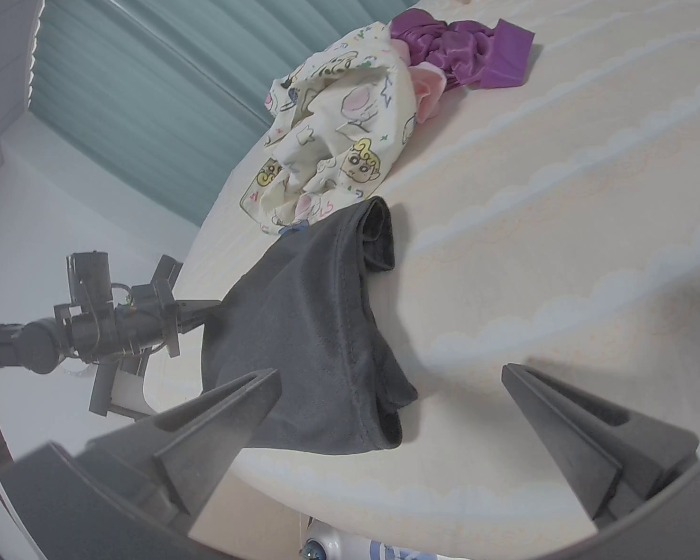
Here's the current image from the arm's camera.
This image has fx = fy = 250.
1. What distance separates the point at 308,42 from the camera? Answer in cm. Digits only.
105.0
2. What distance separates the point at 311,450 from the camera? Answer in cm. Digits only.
14.8
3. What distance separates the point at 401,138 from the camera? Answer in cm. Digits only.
18.9
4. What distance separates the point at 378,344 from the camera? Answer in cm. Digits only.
13.6
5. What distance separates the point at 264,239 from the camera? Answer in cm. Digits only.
39.2
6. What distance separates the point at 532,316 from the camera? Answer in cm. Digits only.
9.7
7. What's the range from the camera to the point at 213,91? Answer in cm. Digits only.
129.9
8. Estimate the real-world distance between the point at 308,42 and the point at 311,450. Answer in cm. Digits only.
174.7
